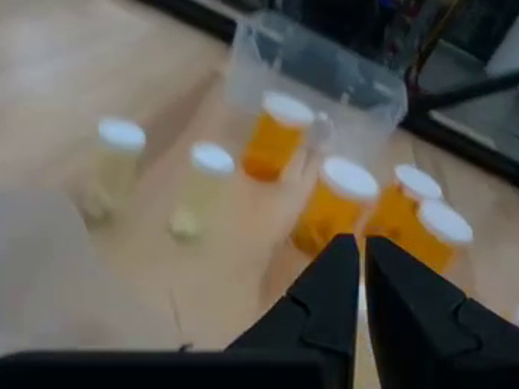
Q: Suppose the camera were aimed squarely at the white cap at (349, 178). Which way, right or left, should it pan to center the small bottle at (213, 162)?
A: left
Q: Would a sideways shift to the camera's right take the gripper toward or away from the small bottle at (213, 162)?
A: away from
